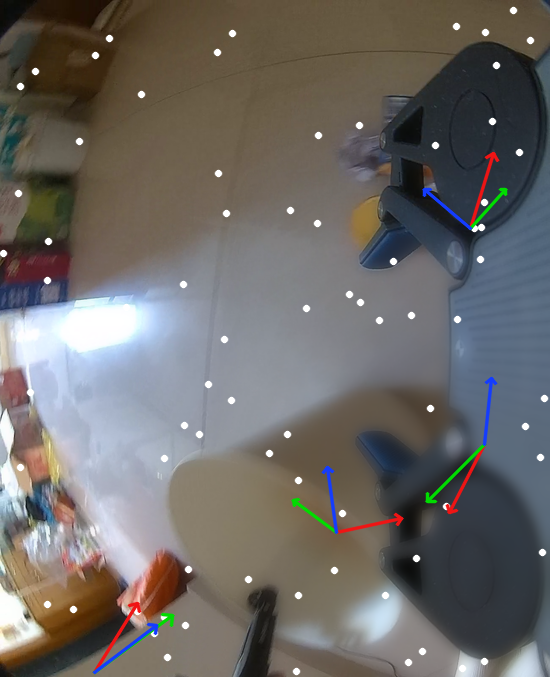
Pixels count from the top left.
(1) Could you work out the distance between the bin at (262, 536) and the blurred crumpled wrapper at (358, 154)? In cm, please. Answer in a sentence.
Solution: The distance from the bin at (262, 536) to the blurred crumpled wrapper at (358, 154) is 50.9 centimeters.
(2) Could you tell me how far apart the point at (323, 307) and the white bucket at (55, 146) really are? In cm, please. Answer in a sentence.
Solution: Going straight from the point at (323, 307) to the white bucket at (55, 146) covers 113.1 centimeters.
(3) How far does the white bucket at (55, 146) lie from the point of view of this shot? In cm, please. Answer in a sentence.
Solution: The z-distance from the camera to the white bucket at (55, 146) is 73.0 centimeters.
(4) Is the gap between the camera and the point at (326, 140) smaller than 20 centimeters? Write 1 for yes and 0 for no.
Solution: 0
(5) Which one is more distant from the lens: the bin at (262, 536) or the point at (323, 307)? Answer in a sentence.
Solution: Between the bin at (262, 536) and the point at (323, 307), the greater distance from the camera belongs to the point at (323, 307).
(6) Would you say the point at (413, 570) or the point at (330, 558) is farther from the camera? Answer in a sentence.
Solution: As for the point at (413, 570) and the point at (330, 558), the farther away is the point at (330, 558).
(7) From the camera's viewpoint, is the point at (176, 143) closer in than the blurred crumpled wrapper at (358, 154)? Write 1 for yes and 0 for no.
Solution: 0
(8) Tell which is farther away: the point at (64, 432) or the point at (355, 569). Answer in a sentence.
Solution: Of the point at (64, 432) and the point at (355, 569), the more remote from the camera is the point at (64, 432).
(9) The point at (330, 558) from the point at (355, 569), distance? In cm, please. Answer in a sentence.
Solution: A straight line from the point at (330, 558) to the point at (355, 569) would be 4.1 centimeters long.
